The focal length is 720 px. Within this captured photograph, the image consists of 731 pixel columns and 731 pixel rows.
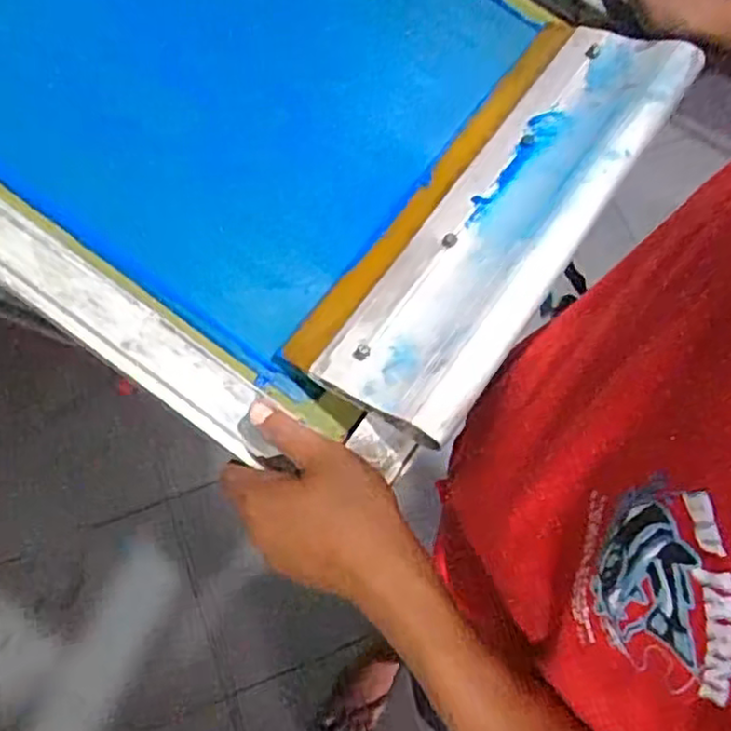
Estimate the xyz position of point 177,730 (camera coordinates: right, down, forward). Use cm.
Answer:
(-35.3, 68.5, 135.6)

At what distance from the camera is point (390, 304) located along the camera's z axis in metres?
0.457

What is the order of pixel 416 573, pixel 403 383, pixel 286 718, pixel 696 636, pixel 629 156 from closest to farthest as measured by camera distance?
pixel 696 636 < pixel 416 573 < pixel 403 383 < pixel 629 156 < pixel 286 718

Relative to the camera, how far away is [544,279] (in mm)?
446

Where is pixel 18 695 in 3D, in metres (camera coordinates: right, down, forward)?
(-0.662, 0.629, 1.384)

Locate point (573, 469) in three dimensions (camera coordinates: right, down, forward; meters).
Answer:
(0.099, 0.050, 0.343)

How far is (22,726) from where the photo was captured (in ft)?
4.446

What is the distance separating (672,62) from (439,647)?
1.373ft

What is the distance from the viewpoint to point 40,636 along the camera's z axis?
4.720 ft

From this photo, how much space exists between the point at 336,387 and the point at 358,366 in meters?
0.019

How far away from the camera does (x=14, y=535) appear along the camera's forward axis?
147.9 cm

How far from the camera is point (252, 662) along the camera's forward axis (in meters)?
1.435

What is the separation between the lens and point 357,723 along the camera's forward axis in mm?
1274

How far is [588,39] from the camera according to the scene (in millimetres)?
534

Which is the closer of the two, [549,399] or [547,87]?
[549,399]

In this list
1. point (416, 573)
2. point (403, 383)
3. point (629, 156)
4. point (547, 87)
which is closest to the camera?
point (416, 573)

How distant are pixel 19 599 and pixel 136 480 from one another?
318mm

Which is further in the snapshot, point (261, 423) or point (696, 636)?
point (261, 423)

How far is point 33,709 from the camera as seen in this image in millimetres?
1376

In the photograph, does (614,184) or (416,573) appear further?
(614,184)

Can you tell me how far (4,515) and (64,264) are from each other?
1233 mm

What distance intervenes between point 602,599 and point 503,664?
0.300ft
